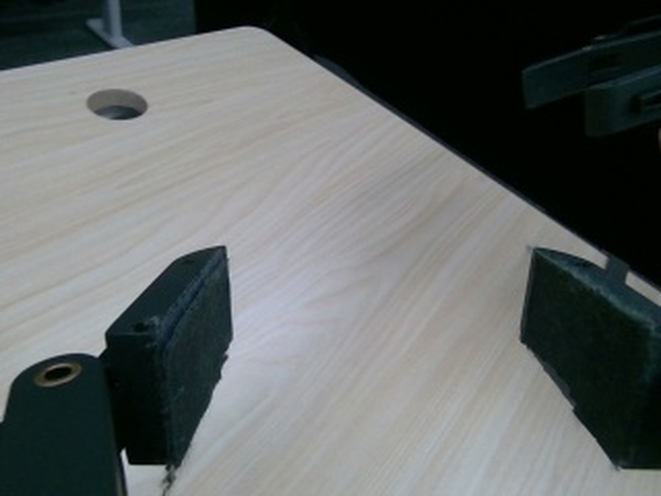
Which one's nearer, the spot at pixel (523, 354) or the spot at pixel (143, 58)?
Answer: spot at pixel (523, 354)
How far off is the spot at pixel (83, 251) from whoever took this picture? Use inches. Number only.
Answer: 11.7
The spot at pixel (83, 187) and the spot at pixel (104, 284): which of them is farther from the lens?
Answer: spot at pixel (83, 187)
